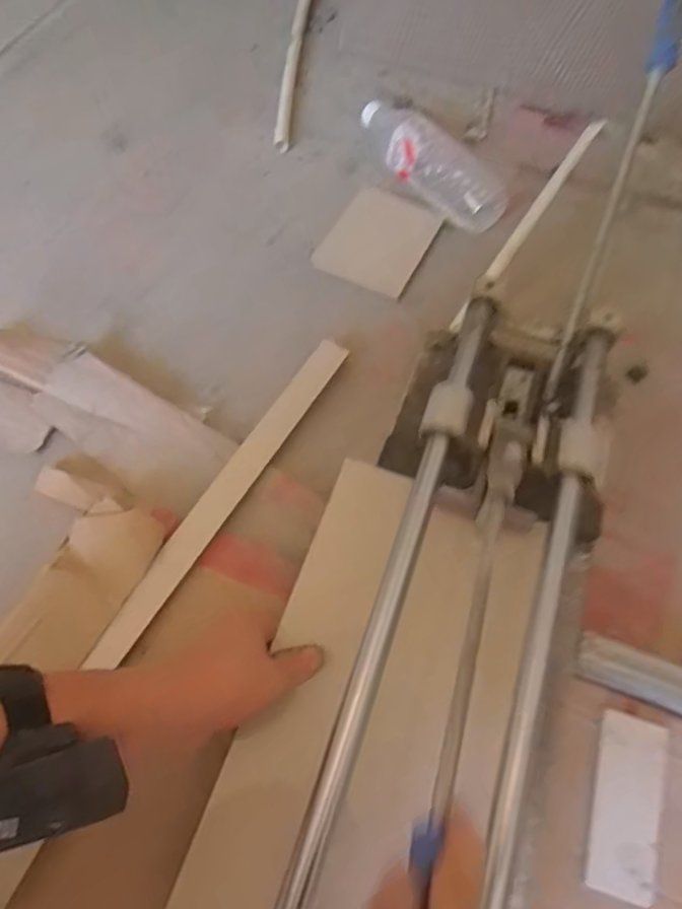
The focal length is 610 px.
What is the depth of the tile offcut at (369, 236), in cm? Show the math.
Edge pixels: (402, 197), (351, 283)
True span ≈ 12.0 cm
Span in pixels = √((402 - 351)² + (283 - 197)²) = 100 px
Depth = focal length · true span / span in pixels = 610 · 12.0 / 100 = 73.2 cm
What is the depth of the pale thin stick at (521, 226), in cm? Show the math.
Edge pixels: (599, 120), (452, 333)
True span ≈ 27.3 cm
Span in pixels = √((599 - 452)² + (333 - 120)²) = 259 px
Depth = focal length · true span / span in pixels = 610 · 27.3 / 259 = 64.3 cm
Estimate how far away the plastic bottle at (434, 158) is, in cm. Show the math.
Edge pixels: (363, 108), (499, 219)
True span ≈ 21.9 cm
Span in pixels = √((499 - 363)² + (219 - 108)²) = 176 px
Depth = focal length · true span / span in pixels = 610 · 21.9 / 176 = 75.9 cm
